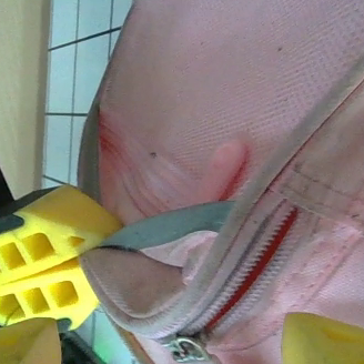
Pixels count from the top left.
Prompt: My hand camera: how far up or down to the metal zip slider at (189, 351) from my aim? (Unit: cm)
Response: Down 3.3 centimeters

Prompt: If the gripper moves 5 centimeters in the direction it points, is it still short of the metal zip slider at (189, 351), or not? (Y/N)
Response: N

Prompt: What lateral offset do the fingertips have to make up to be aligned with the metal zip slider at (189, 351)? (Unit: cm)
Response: Right 0.7 centimeters

